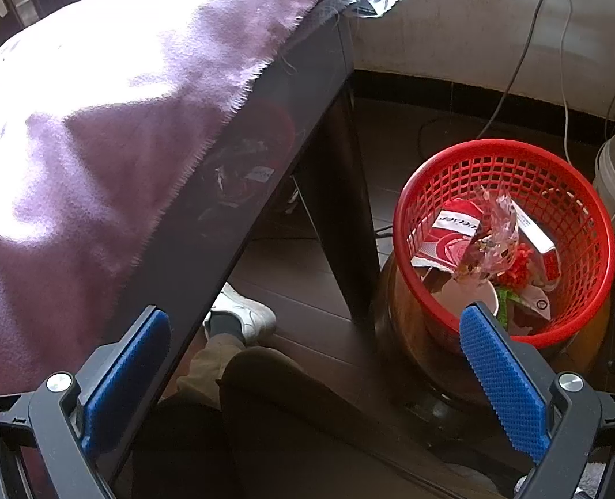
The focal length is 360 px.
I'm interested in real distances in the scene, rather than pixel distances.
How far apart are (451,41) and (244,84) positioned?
101.2 cm

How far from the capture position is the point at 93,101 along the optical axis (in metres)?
0.12

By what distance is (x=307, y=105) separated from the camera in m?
0.23

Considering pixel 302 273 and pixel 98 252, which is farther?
pixel 302 273

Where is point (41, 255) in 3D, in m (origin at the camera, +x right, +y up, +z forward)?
(-0.092, -0.005, 0.098)

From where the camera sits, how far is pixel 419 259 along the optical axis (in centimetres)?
29.3

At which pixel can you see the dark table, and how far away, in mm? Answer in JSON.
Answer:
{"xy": [270, 138], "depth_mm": 205}

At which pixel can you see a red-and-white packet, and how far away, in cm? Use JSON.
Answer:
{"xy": [454, 226], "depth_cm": 31.7}

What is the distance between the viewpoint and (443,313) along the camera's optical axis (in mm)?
245

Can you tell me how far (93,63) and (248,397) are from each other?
333mm

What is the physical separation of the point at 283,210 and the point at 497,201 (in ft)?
2.47

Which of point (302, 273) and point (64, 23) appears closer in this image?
point (64, 23)

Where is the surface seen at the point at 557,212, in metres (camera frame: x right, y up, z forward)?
(0.263, 0.031, 0.307)

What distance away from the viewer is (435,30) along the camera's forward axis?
860mm

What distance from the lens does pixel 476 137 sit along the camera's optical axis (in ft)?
3.10

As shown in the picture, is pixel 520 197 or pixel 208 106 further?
pixel 520 197

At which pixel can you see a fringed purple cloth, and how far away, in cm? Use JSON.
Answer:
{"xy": [85, 138], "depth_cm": 11.2}

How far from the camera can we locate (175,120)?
129 millimetres

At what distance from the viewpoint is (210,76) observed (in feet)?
0.45

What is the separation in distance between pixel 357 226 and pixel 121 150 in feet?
1.33
